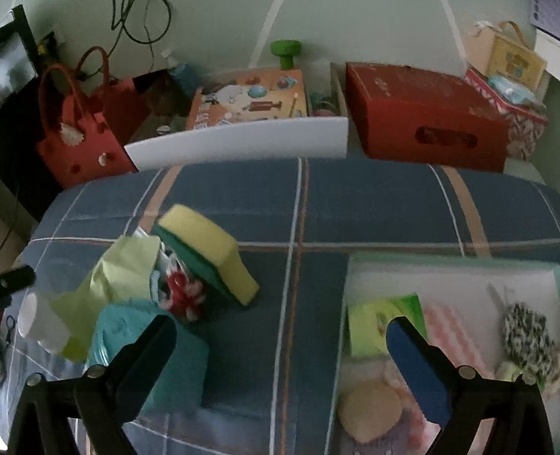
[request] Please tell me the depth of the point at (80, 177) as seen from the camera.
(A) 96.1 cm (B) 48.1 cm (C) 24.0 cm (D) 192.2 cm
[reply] (B) 48.1 cm
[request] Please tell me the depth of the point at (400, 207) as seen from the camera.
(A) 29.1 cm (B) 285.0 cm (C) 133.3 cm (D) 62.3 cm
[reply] (A) 29.1 cm
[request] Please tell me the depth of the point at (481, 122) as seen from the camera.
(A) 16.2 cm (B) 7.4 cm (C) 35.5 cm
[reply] (C) 35.5 cm
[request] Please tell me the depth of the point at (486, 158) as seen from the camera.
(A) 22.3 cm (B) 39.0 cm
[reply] (B) 39.0 cm
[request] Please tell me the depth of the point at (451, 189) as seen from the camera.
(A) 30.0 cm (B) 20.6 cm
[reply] (A) 30.0 cm
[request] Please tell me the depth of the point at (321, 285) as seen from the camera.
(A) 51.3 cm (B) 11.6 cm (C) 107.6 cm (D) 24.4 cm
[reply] (D) 24.4 cm
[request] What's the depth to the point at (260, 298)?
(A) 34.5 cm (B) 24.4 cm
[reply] (B) 24.4 cm
